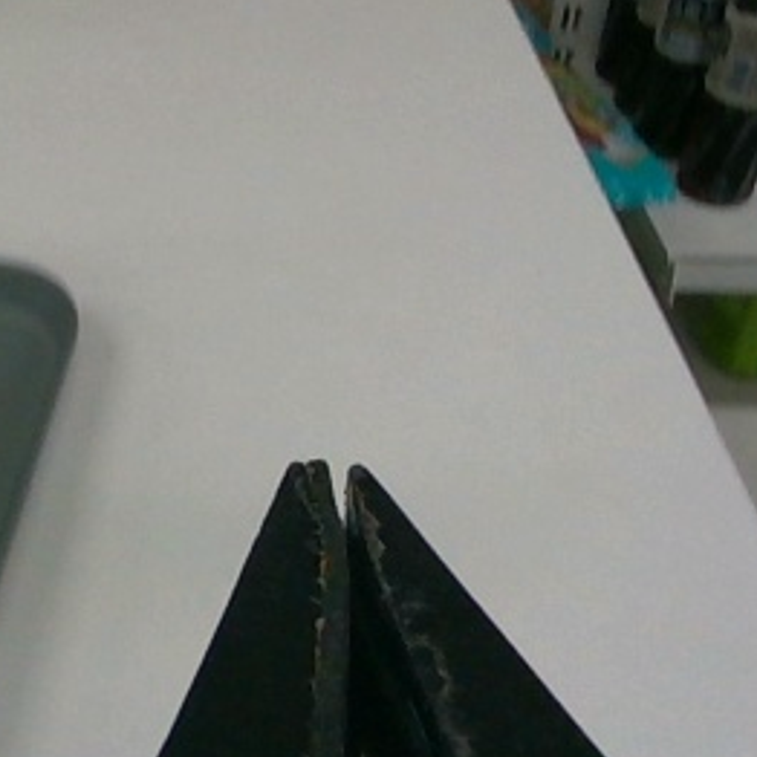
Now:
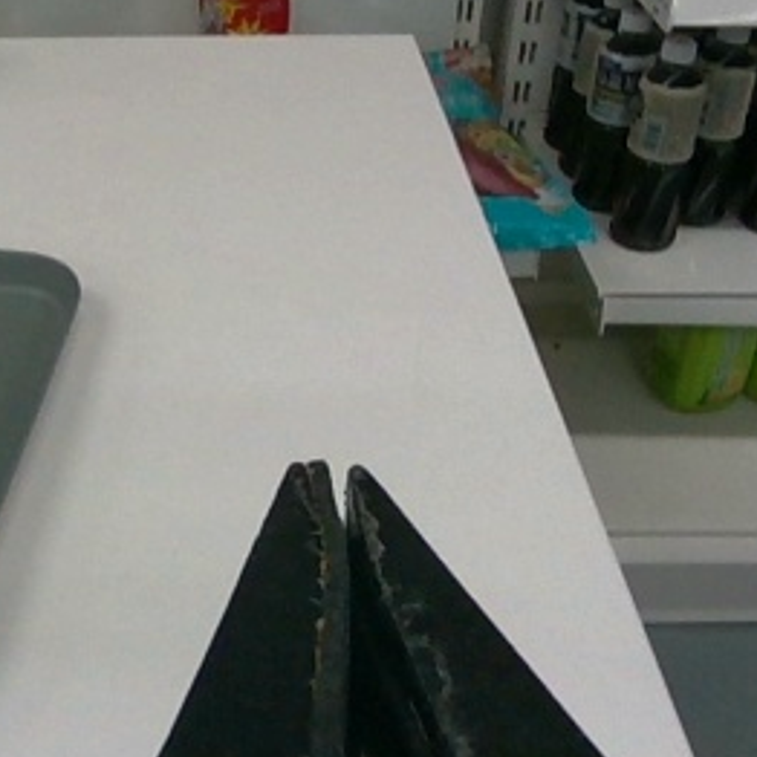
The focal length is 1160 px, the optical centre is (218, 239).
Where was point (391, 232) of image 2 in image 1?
[487, 225]
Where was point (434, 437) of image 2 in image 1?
[582, 546]
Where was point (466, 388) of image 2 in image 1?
[617, 465]
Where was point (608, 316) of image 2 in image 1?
[678, 284]
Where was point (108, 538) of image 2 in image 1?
[123, 725]
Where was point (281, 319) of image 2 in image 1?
[352, 354]
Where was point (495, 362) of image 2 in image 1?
[650, 423]
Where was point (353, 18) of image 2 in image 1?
out of view
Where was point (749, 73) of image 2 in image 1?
out of view
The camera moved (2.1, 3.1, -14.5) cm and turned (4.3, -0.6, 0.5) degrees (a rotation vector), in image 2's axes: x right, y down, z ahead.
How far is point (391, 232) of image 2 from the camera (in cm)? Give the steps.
Same point in image 1: (487, 225)
Lens distortion: small
With the camera's turn undone = (487, 225) rotated by (-4.3, 0.6, -0.5) degrees = (501, 310)
Disparity in x = 501 − 391 = 110 px
Pixels from centre = 501 − 218 = 283 px
Depth = (focal length × move right − pixels from centre × move ahead) ÷ disparity = (1160 × 2.1 − 283 × (-14.5)) ÷ 110 = (2436 − (-4103.5)) ÷ 110 = 6539.5 ÷ 110 = 59.5 cm
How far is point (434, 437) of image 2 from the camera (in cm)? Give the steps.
Same point in image 1: (582, 546)
Lens distortion: small
With the camera's turn undone = (582, 546) rotated by (-4.3, 0.6, -0.5) degrees = (607, 639)
Disparity in y = 639 − 437 = 202 px
Pixels from centre = 639 − 239 = 400 px
Depth = (focal length × move down − pixels from centre × move ahead) ÷ disparity = (1160 × 3.1 − 400 × (-14.5)) ÷ 202 = (3596 − (-5800)) ÷ 202 = 9396 ÷ 202 = 46.5 cm
